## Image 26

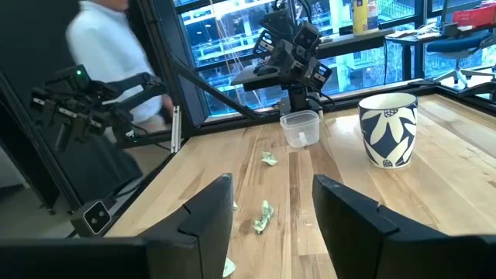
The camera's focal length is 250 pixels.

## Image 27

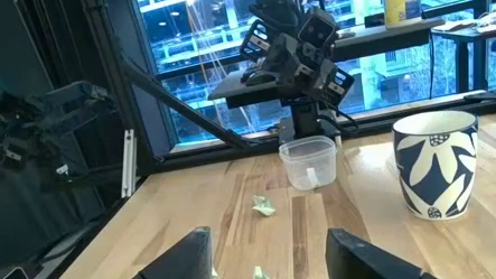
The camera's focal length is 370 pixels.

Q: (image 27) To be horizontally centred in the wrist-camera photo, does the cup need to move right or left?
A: left
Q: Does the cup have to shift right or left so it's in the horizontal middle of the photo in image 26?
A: left
